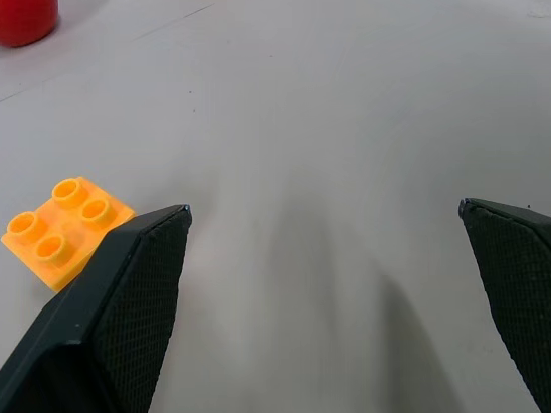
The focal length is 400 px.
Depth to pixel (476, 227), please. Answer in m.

0.093 metres

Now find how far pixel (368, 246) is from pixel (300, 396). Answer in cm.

5.7 centimetres

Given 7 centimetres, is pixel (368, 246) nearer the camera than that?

no

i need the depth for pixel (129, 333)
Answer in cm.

6.6 centimetres

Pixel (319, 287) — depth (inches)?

5.5 inches

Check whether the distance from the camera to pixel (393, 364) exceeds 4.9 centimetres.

yes

